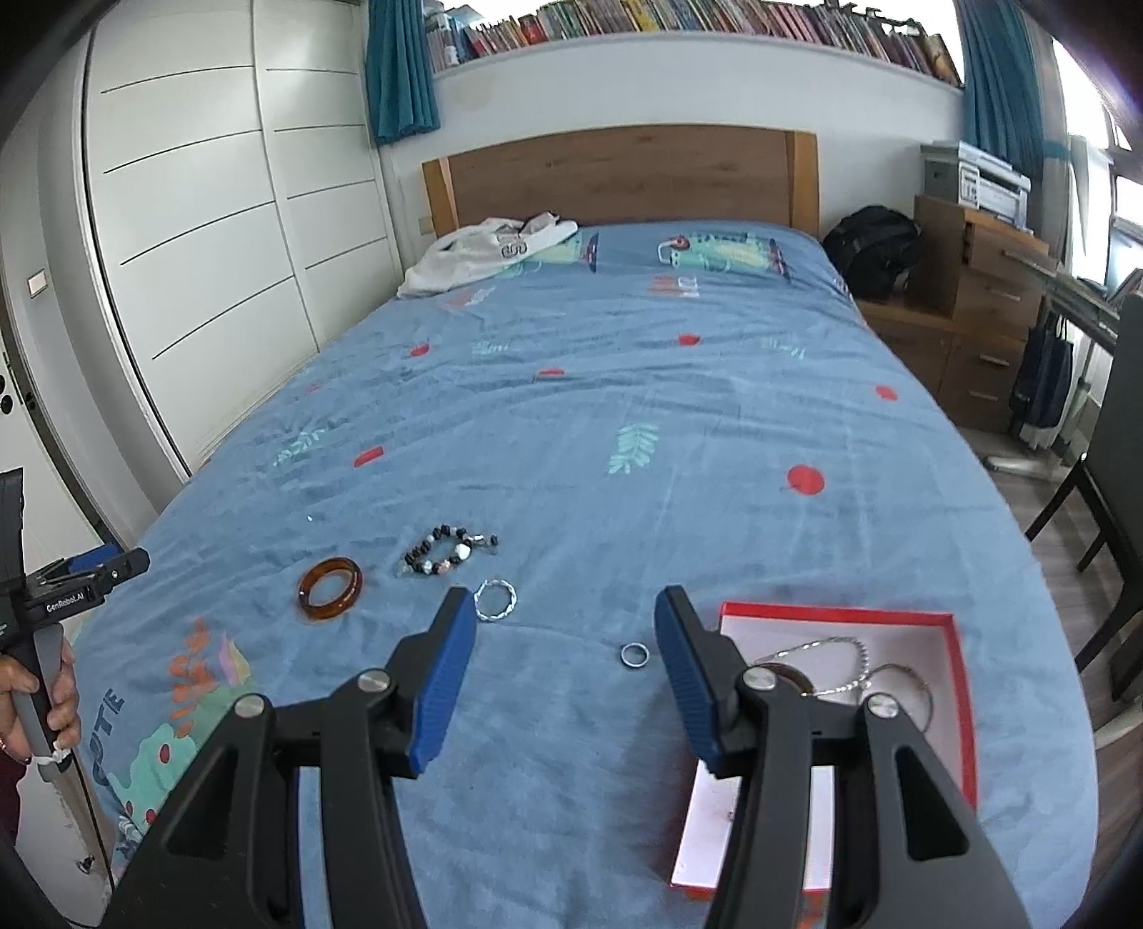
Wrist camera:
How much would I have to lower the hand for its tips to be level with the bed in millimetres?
190 mm
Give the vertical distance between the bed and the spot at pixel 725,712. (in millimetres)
223 mm
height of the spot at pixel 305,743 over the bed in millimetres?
235 mm
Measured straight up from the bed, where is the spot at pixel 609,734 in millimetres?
0 mm
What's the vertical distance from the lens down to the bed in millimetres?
300 mm
